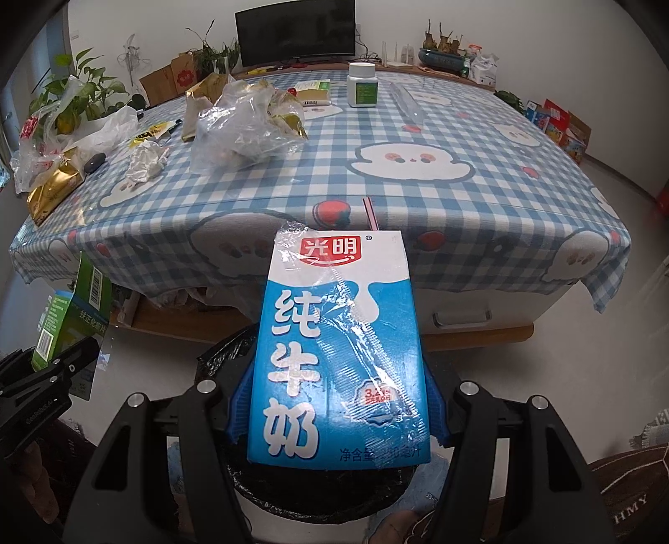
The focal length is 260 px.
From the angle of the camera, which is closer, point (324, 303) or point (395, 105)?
point (324, 303)

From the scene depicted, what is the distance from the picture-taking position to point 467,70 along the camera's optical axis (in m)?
1.107

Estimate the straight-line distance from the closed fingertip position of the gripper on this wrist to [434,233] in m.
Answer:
0.111

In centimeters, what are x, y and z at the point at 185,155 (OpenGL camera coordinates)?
(-19.8, 14.9, -25.9)

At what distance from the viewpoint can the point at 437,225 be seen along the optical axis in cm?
18.1

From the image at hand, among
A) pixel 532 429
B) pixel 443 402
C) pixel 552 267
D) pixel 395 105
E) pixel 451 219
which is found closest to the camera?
pixel 532 429

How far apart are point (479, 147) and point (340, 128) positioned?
0.172m

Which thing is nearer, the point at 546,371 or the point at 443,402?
the point at 443,402

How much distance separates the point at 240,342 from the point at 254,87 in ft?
0.992

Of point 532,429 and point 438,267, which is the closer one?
point 532,429

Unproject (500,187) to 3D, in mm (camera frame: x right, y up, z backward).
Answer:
(154, 82, -206)

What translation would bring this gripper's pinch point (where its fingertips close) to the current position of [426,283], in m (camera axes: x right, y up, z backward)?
(0.081, 0.026, -0.111)

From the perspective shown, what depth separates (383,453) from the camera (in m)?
0.067

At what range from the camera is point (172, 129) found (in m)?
0.341

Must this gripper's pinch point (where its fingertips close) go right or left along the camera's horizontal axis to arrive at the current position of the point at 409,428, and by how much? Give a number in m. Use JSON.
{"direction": "right", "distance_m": 0.022}

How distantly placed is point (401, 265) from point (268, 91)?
0.639ft

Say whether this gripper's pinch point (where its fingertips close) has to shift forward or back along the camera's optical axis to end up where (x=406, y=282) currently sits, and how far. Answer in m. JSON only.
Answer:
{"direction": "back", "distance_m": 0.021}

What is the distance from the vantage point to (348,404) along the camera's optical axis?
0.079m

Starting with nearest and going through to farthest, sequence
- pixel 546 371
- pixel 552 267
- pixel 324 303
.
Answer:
1. pixel 324 303
2. pixel 552 267
3. pixel 546 371

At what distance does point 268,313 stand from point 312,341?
22 millimetres

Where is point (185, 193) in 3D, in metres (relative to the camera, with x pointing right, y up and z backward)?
(-0.150, 0.076, -0.206)

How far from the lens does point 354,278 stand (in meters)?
0.111

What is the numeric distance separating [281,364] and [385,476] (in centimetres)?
26.9

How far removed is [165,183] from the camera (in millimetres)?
223

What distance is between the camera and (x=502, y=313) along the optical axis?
0.374 m

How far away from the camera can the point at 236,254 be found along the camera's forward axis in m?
0.210

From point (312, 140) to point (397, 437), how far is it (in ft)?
0.892
